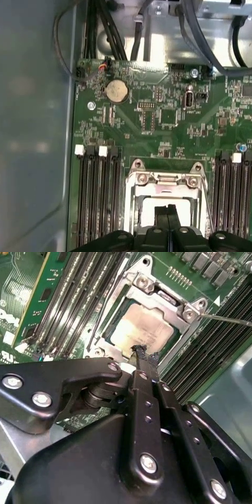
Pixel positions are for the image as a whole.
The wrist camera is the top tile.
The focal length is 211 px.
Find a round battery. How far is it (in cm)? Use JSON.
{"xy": [116, 91], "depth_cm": 19.0}
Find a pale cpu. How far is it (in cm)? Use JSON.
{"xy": [144, 212], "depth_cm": 18.7}
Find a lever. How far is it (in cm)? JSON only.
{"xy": [207, 204], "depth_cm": 19.3}
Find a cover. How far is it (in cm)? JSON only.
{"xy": [166, 180], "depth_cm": 19.0}
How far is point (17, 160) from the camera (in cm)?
12.2
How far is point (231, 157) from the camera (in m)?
0.18
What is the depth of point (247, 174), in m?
0.19
